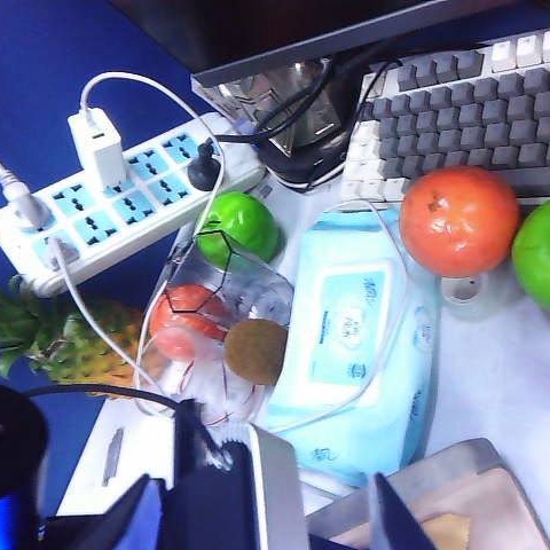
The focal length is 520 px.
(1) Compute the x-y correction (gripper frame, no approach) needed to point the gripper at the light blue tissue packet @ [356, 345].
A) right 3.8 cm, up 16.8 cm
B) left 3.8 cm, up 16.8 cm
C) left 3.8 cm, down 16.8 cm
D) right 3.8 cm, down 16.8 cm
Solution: D
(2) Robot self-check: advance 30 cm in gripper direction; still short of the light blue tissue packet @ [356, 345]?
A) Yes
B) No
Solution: B
